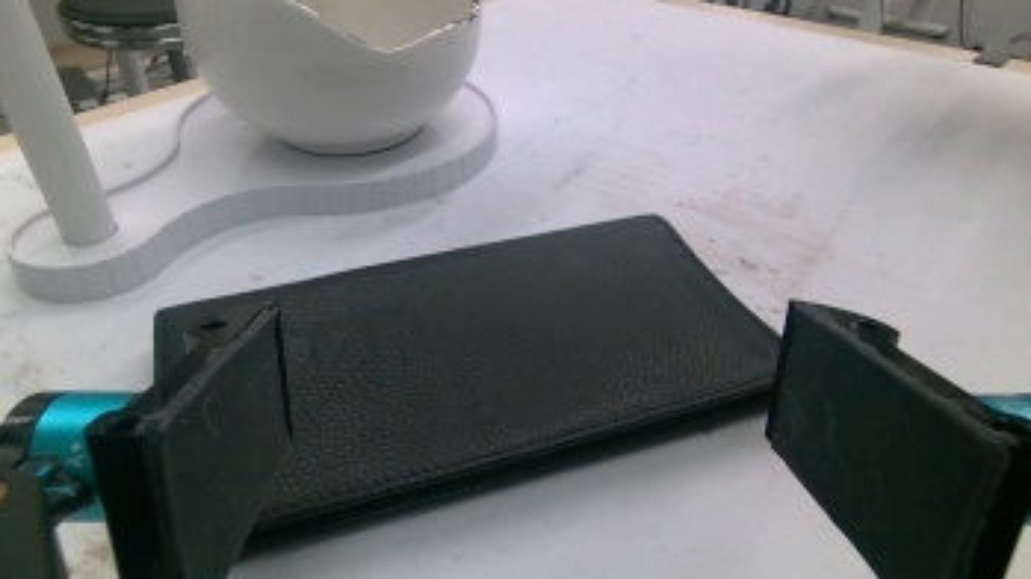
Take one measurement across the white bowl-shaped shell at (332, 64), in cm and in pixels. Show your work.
Real size ≈ 11.6 cm
Opposite edges: (199, 64), (471, 64)
Apparent size = 471 − 199 = 272 px
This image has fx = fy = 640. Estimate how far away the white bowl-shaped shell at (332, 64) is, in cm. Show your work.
Distance from the camera = focal length × real size ÷ apparent size = 640 × 11.6 ÷ 272 = 27.3 cm
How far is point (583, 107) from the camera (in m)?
0.396
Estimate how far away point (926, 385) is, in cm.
7.3
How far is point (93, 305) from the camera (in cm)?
23.9
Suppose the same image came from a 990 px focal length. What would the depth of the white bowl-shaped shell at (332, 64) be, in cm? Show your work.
Distance from the camera = focal length × real size ÷ apparent size = 990 × 11.6 ÷ 272 = 42.2 cm
